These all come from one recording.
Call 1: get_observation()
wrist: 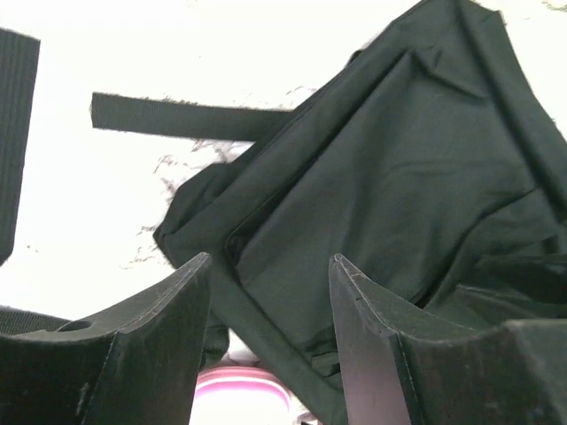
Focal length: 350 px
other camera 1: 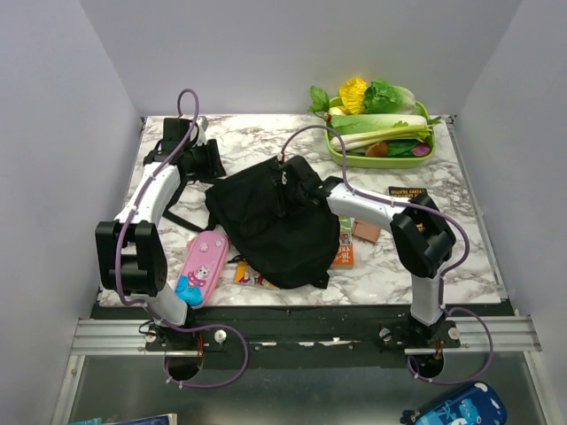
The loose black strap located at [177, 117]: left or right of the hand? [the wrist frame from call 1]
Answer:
Left
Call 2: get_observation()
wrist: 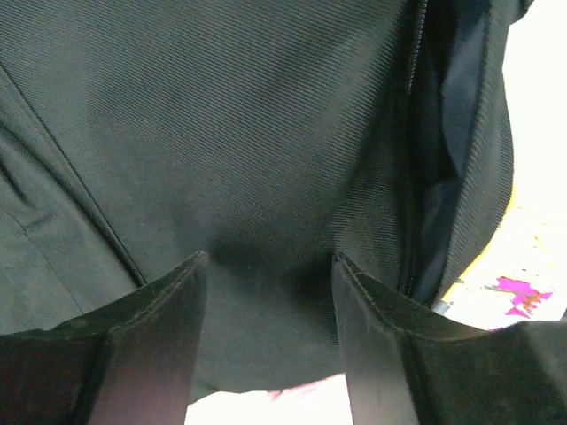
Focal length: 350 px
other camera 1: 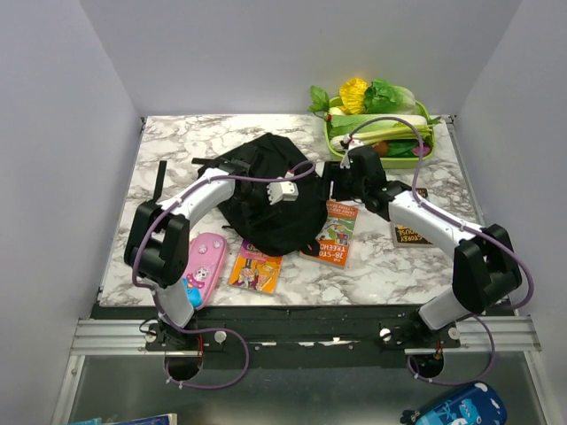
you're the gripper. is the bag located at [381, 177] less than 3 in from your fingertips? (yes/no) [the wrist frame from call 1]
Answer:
No
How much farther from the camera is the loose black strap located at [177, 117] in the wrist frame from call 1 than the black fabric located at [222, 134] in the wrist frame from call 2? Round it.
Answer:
4 in
